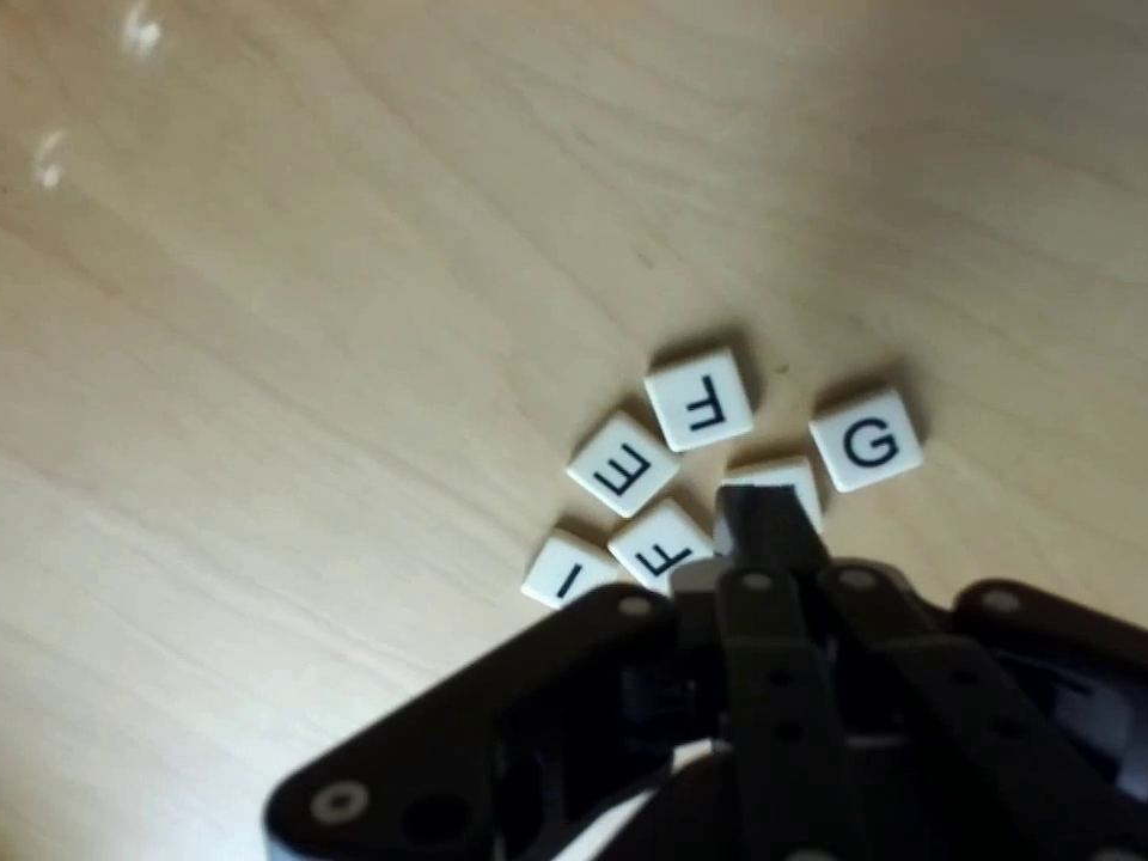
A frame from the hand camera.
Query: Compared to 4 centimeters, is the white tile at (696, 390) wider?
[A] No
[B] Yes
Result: [A] No
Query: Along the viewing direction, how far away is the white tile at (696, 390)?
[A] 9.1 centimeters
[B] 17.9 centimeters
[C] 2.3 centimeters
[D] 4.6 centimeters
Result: [B] 17.9 centimeters
